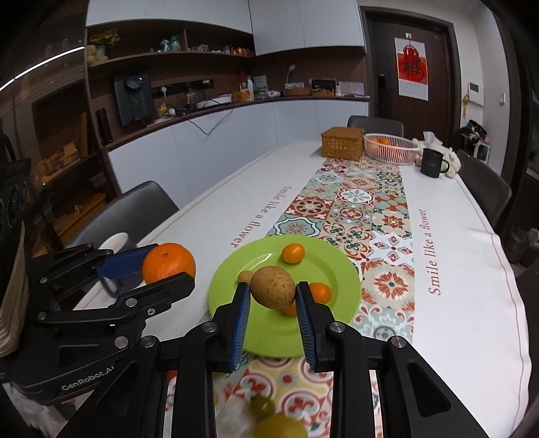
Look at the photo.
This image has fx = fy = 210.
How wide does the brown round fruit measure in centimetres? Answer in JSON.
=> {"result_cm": 2.5}
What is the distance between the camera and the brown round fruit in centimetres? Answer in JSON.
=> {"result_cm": 10.7}
